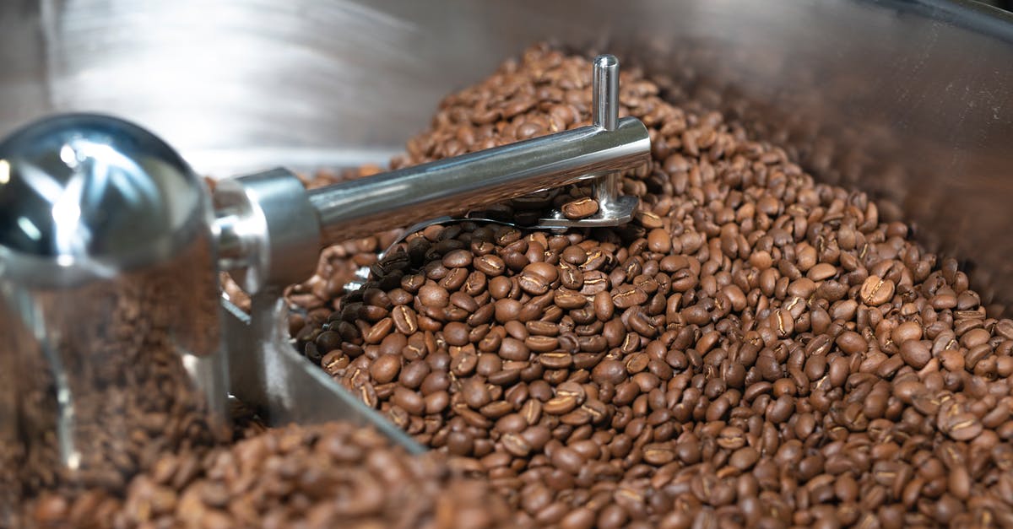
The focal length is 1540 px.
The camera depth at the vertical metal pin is 54 centimetres.
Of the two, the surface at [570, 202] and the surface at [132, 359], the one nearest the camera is the surface at [132, 359].
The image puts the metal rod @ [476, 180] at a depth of 50 centimetres.
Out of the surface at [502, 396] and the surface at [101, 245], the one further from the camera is the surface at [502, 396].
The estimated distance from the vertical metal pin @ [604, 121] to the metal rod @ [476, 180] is 6 centimetres.
